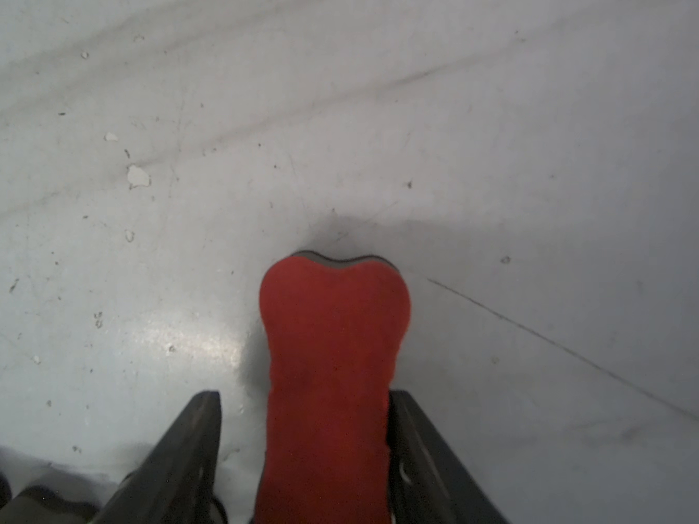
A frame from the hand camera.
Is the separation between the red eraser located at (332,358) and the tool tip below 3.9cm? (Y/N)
Y
